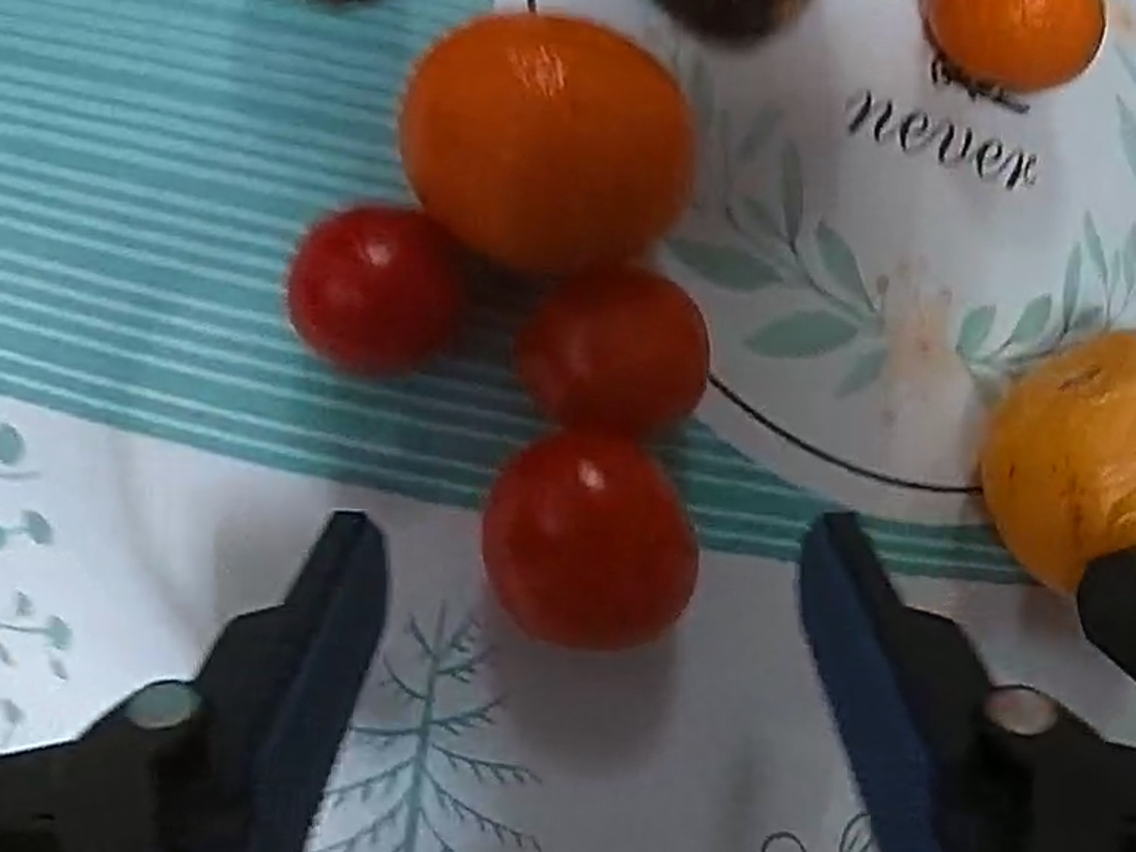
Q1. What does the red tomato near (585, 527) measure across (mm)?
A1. 32 millimeters

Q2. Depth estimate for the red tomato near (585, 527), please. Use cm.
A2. 12.5 centimeters

